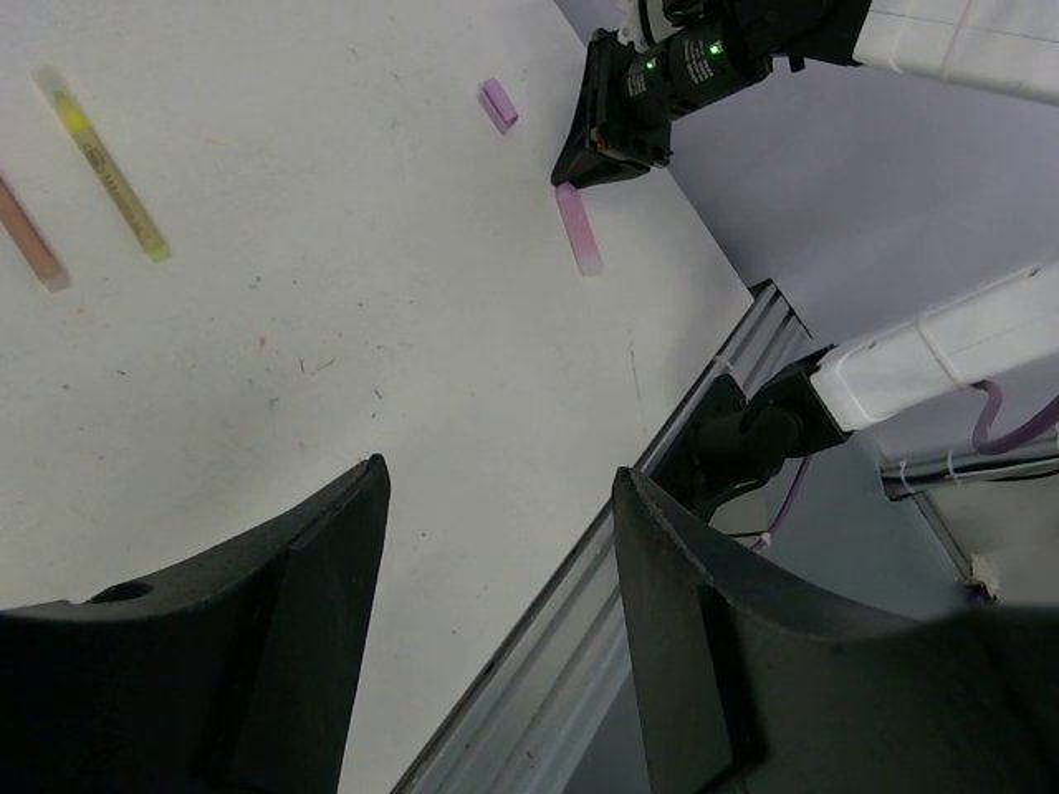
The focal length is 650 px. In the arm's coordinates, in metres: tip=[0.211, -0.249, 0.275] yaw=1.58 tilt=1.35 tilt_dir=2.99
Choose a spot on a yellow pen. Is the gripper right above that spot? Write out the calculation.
Yellow pen: pixel (50, 81)
Spot straight below the gripper: (232, 591)
Error right in the image: about -0.151 m
Error up in the image: about 0.265 m
Image right, in the arm's axes = (cos(yaw), sin(yaw)) = (cos(1.58), sin(1.58)) = (-0.009, 1.000)
Image up, in the arm's axes = (-sin(yaw), cos(yaw)) = (-1.000, -0.009)
Move = error right * image right + error up * image up = -0.151 * (-0.009, 1.000) + 0.265 * (-1.000, -0.009) = (-0.264, -0.153) m
New position = tip + move = (0.211, -0.249) + (-0.264, -0.153) = (-0.053, -0.402) m
Distance to move = sqrt((-0.264)^2 + (-0.153)^2) = 0.305 m
Lined up (within 0.02 m)? 0.305 >= 0.02, so no
